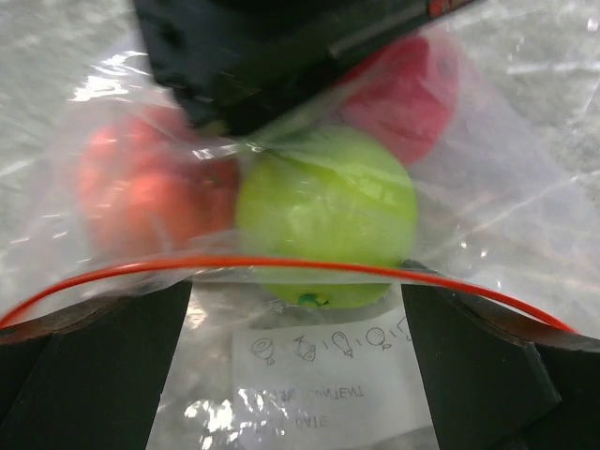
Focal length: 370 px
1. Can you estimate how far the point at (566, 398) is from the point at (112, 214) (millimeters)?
172 millimetres or so.
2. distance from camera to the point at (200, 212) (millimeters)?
It's 164 millimetres away.
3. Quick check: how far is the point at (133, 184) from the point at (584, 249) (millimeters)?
About 233 millimetres apart.
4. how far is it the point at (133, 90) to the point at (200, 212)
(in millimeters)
Looks like 134 millimetres.
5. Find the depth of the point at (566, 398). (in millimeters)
It's about 56 millimetres away.
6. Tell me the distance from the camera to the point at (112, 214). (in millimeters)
I'd estimate 166 millimetres.
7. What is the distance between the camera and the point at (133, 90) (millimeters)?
Approximately 244 millimetres.
